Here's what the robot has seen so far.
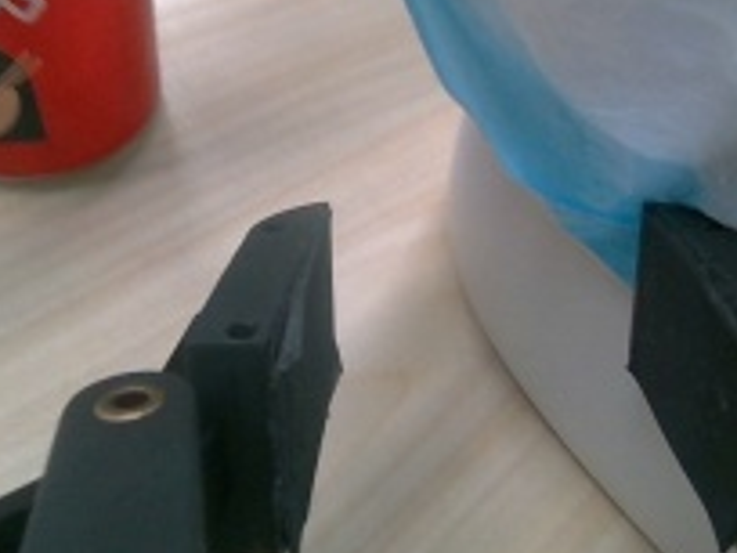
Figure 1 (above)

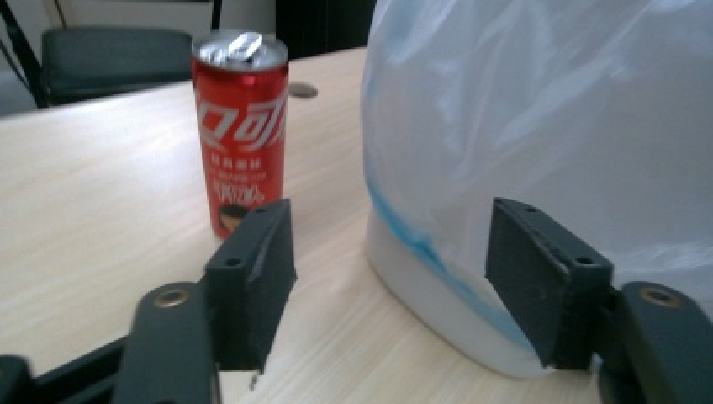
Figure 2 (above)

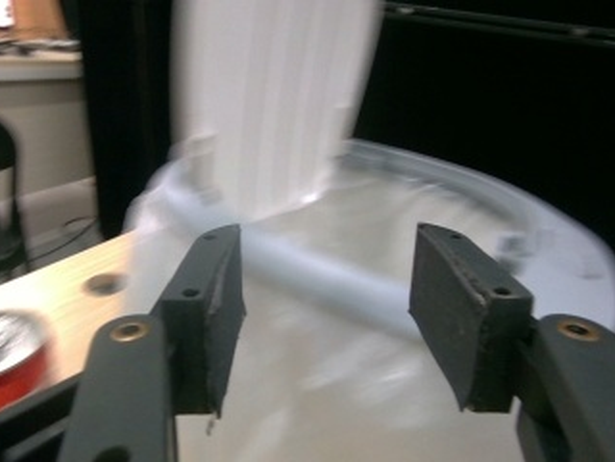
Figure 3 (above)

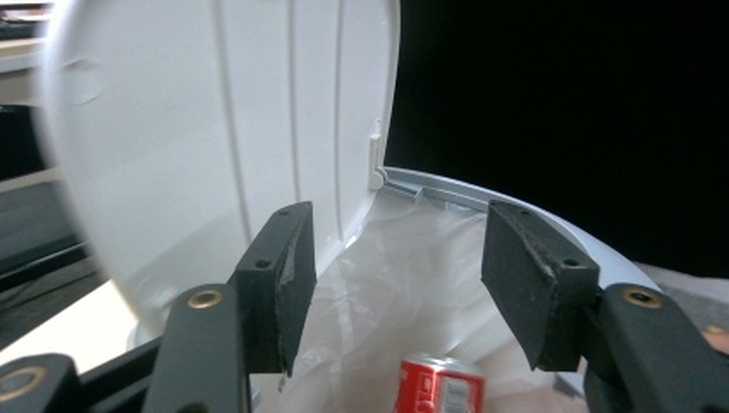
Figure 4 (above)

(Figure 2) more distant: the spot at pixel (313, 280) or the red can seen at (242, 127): spot at pixel (313, 280)
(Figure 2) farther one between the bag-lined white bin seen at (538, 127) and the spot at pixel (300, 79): spot at pixel (300, 79)
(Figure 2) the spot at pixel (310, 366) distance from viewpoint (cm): 23.0
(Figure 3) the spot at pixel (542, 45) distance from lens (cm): 85.6
